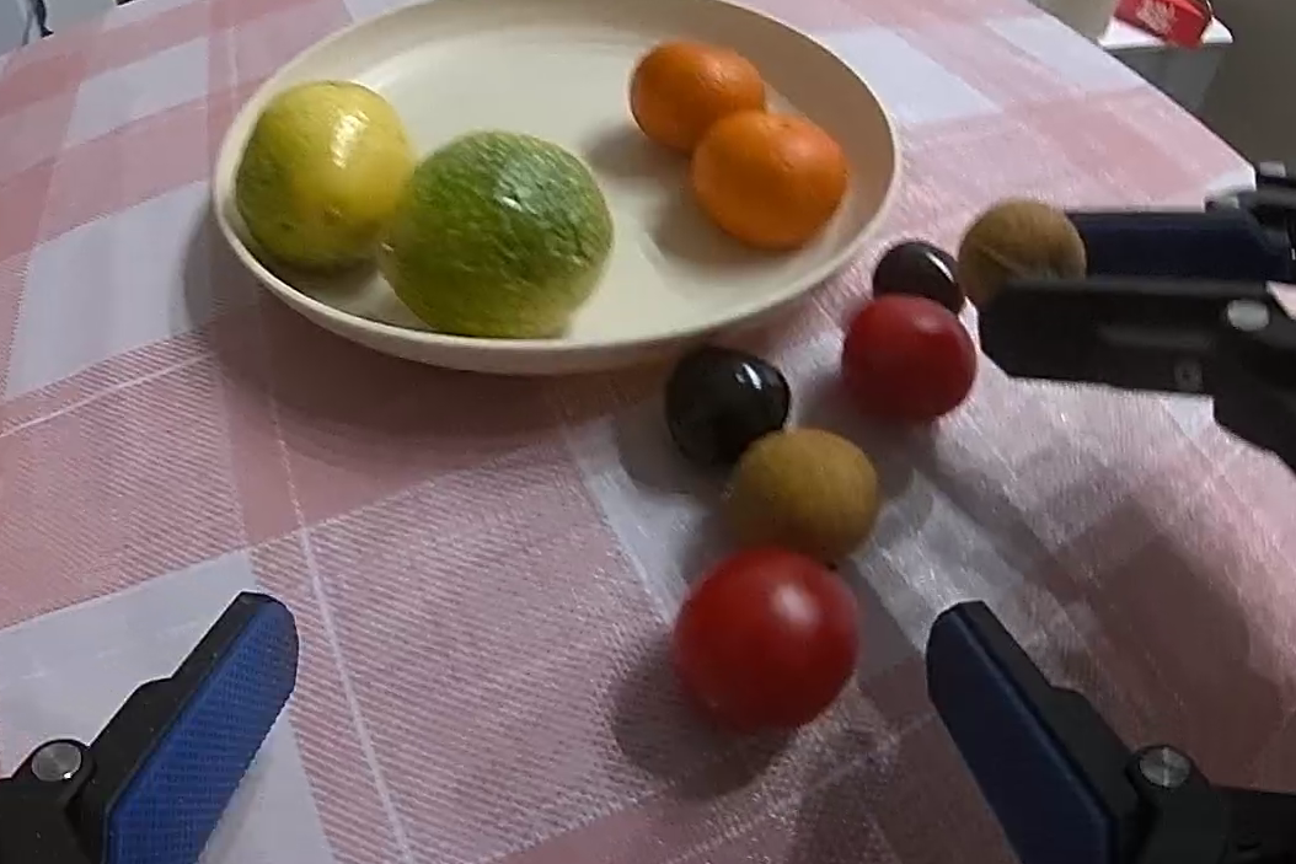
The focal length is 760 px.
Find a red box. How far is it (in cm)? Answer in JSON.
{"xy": [1166, 12], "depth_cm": 66.3}
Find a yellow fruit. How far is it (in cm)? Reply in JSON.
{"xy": [321, 172], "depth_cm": 18.2}
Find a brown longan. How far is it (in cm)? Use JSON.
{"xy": [803, 495], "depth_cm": 15.0}
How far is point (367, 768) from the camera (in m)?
0.134
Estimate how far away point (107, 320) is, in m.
0.213
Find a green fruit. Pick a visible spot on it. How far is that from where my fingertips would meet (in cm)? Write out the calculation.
Where the fingertips would meet: at (608, 580), depth ≈ 13.1 cm
Green fruit: at (497, 235), depth ≈ 16.4 cm
Forward = object depth - fingertip depth = 16.4 - 13.1 = 3.3 cm
Right of the fingertips ≈ -2.5 cm
Down from the fingertips ≈ -6.7 cm
Straight-line distance = √(forward² + right² + down²) = √(3.3² + (-2.5)² + (-6.7)²) = 7.9 cm
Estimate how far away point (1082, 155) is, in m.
0.282
